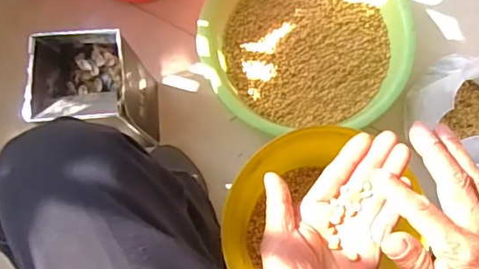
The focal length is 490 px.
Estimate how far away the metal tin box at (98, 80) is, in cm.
76.7
